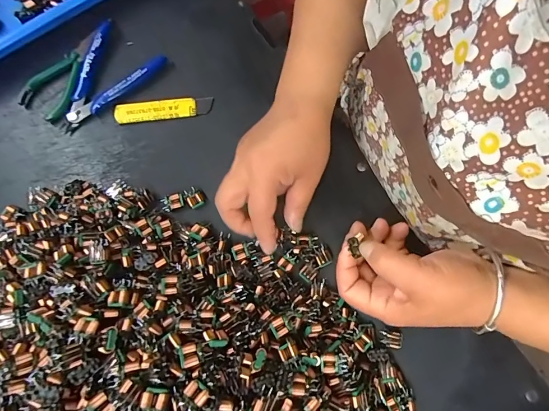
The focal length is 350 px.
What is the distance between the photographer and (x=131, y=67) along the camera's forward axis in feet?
1.296

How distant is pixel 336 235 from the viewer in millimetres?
343

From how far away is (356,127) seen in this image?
344 millimetres

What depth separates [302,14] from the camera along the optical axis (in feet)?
1.024

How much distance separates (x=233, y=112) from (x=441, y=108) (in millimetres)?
226

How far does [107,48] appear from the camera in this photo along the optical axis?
391mm

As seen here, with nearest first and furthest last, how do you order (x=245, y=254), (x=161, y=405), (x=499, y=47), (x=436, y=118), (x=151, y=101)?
(x=499, y=47)
(x=436, y=118)
(x=161, y=405)
(x=245, y=254)
(x=151, y=101)

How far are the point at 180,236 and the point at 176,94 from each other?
14.9 centimetres

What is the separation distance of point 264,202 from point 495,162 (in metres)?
0.166

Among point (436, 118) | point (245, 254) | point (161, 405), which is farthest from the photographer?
point (245, 254)

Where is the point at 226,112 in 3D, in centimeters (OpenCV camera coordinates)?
(-4.8, -9.7, 37.3)

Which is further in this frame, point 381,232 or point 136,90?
point 136,90

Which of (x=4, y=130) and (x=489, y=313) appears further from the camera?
(x=4, y=130)

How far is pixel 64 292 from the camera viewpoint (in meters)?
0.274

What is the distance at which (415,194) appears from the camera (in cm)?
25.7

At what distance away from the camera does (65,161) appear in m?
0.375

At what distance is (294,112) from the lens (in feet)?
0.943

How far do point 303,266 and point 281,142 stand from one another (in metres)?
0.118

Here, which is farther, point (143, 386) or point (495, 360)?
point (495, 360)

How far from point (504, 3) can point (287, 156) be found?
0.546 feet

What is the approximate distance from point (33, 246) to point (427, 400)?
1.161 ft

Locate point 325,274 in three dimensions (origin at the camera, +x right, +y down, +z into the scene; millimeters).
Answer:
(48, 64, 324)

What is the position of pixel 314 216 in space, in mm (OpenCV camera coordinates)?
(40, 11, 343)
